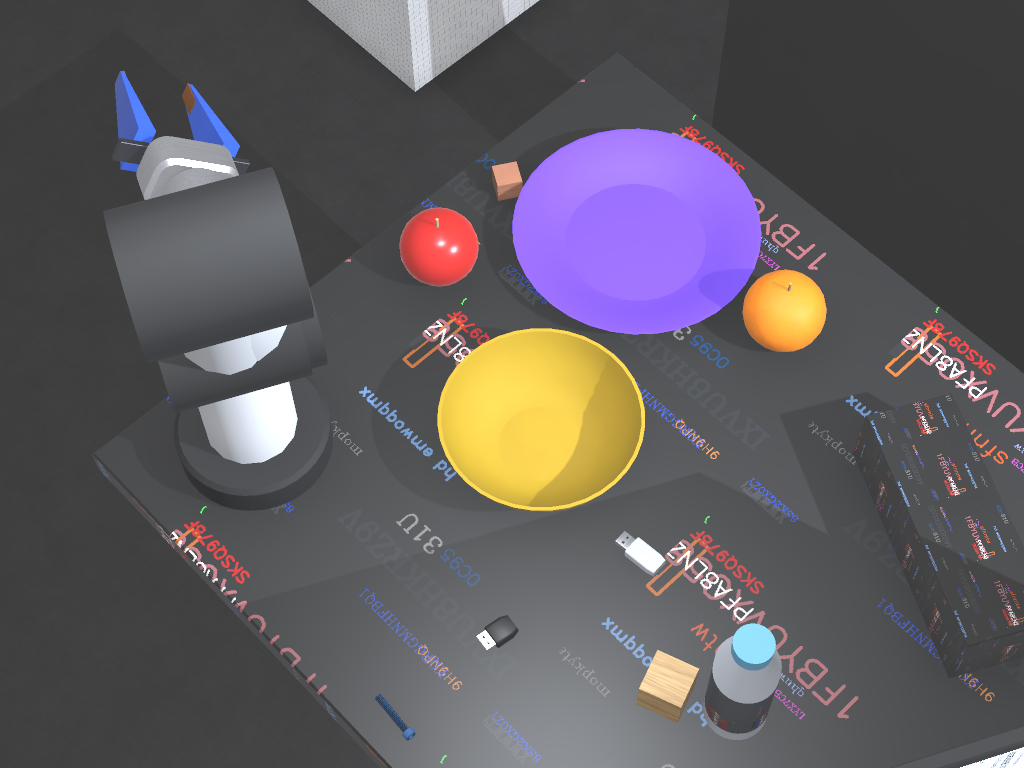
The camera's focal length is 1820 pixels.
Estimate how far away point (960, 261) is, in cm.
181.7
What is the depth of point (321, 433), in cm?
146.8
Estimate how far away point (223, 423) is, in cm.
140.1
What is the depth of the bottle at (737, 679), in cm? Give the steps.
Physical size ≈ 4.6 cm
Opposite edges: (711, 672), (774, 691)
Size in the image = √((774 - 711)² + (691 - 672)²) = 66 px
Depth = focal length × physical size / size in the image = 1820 × 4.6 / 66 = 126.8 cm
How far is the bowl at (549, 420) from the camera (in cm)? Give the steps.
Physical size ≈ 16.5 cm
Opposite edges: (438, 420), (644, 420)
Size in the image = 644 - 438 = 206 px
Depth = focal length × physical size / size in the image = 1820 × 16.5 / 206 = 145.8 cm
